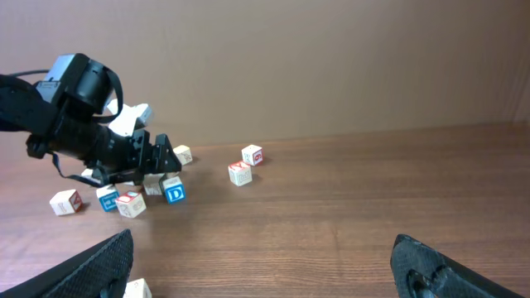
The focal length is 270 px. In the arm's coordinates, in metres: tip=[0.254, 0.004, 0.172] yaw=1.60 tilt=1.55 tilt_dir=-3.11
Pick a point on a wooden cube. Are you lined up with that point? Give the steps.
Wooden cube: at (129, 202)
Going straight down, the gripper lands: below the picture
Error right in the picture ≈ -0.224 m
Error up in the picture ≈ 0.265 m
Picture right, in the arm's axes = (cos(yaw), sin(yaw)) = (cos(1.60), sin(1.60)) = (-0.029, 1.000)
Picture up, in the arm's axes = (-sin(yaw), cos(yaw)) = (-1.000, -0.029)
Move = error right × picture right + error up × picture up = -0.224 × (-0.029, 1.000) + 0.265 × (-1.000, -0.029) = (-0.259, -0.232) m
New position = tip + move = (0.254, 0.004) + (-0.259, -0.232) = (-0.005, -0.228) m
Distance to move = √((-0.259)² + (-0.232)²) = 0.348 m
Lined up (within 0.02 m)? 0.348 ≥ 0.02, so no
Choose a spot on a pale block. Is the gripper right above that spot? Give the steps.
Pale block: at (240, 172)
Going straight down, the gripper lands: below the picture
Error right in the picture ≈ -0.057 m
Error up in the picture ≈ 0.330 m
Picture right, in the arm's axes = (cos(yaw), sin(yaw)) = (cos(1.60), sin(1.60)) = (-0.029, 1.000)
Picture up, in the arm's axes = (-sin(yaw), cos(yaw)) = (-1.000, -0.029)
Move = error right × picture right + error up × picture up = -0.057 × (-0.029, 1.000) + 0.330 × (-1.000, -0.029) = (-0.328, -0.067) m
New position = tip + move = (0.254, 0.004) + (-0.328, -0.067) = (-0.074, -0.063) m
Distance to move = √((-0.328)² + (-0.067)²) = 0.335 m
Lined up (within 0.02 m)? 0.335 ≥ 0.02, so no
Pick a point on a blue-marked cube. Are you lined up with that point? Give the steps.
Blue-marked cube: at (108, 194)
Going straight down, the gripper lands: below the picture
Error right in the picture ≈ -0.274 m
Error up in the picture ≈ 0.291 m
Picture right, in the arm's axes = (cos(yaw), sin(yaw)) = (cos(1.60), sin(1.60)) = (-0.029, 1.000)
Picture up, in the arm's axes = (-sin(yaw), cos(yaw)) = (-1.000, -0.029)
Move = error right × picture right + error up × picture up = -0.274 × (-0.029, 1.000) + 0.291 × (-1.000, -0.029) = (-0.283, -0.282) m
New position = tip + move = (0.254, 0.004) + (-0.283, -0.282) = (-0.029, -0.278) m
Distance to move = √((-0.283)² + (-0.282)²) = 0.400 m
Lined up (within 0.02 m)? 0.400 ≥ 0.02, so no
